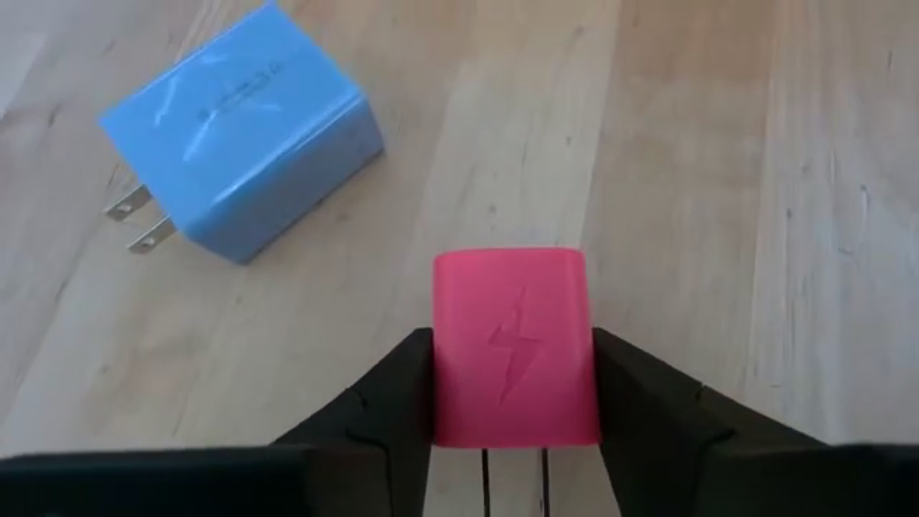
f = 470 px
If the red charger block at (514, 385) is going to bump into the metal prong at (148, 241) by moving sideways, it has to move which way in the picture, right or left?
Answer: Left
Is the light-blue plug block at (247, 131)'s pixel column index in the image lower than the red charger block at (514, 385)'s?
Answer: Yes
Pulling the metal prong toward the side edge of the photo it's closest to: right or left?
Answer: Left
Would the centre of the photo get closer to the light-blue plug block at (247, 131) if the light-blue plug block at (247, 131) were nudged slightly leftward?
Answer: No
